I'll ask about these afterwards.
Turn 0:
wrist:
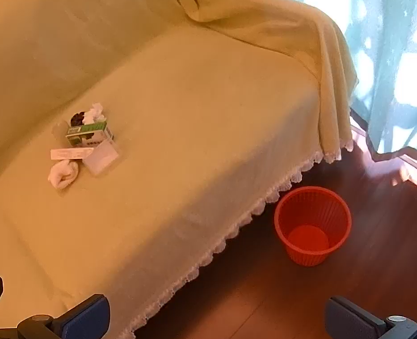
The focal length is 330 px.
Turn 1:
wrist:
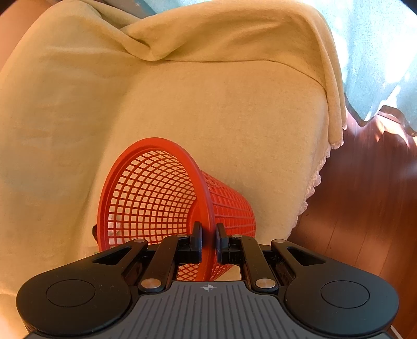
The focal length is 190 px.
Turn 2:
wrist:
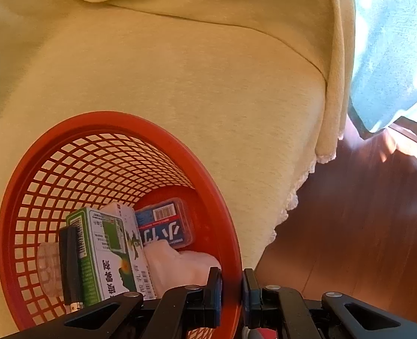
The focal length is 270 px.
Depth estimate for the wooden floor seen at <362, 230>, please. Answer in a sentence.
From where the picture was taken, the wooden floor seen at <362, 230> is about 68.7 centimeters away.
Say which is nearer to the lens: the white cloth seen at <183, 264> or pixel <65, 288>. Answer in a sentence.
The nearer to the camera, of the white cloth seen at <183, 264> and pixel <65, 288>, is pixel <65, 288>.
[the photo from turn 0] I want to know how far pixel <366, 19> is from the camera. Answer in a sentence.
Pixel <366, 19> is at a depth of 84.9 centimeters.
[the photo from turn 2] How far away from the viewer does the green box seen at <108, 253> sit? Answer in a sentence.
The camera sees the green box seen at <108, 253> at a depth of 23.1 centimeters.
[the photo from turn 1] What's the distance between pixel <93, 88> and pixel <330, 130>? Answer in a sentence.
As the crow flies, pixel <93, 88> to pixel <330, 130> is 67.3 centimeters.
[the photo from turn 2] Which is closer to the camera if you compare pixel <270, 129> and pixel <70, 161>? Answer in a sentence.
Looking at pixel <270, 129> and pixel <70, 161>, what sits nearer the lens is pixel <70, 161>.
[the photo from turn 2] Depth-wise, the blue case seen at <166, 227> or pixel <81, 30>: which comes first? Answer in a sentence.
Out of the blue case seen at <166, 227> and pixel <81, 30>, closest to the camera is the blue case seen at <166, 227>.
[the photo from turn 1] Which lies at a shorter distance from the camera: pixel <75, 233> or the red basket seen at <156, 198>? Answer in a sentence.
Comparing pixel <75, 233> with the red basket seen at <156, 198>, the nearer to the camera is the red basket seen at <156, 198>.
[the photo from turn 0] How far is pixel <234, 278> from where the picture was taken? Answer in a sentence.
From the lens, pixel <234, 278> is about 95.9 centimeters away.
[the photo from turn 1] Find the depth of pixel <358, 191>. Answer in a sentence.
Judging by eye, pixel <358, 191> is 57.0 centimeters from the camera.
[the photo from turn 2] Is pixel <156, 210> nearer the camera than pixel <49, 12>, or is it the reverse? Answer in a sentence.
Between pixel <156, 210> and pixel <49, 12>, the lens is nearest to pixel <156, 210>.
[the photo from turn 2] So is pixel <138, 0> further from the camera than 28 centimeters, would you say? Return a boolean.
true
